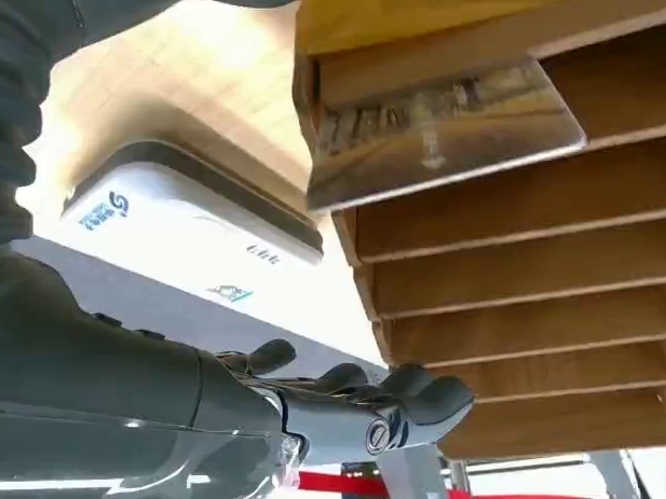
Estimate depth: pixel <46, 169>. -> Depth: 24 cm.
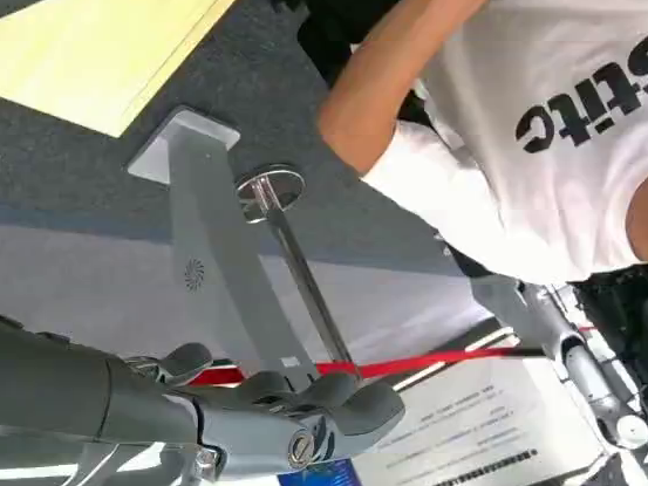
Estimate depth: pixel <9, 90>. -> Depth: 46 cm.
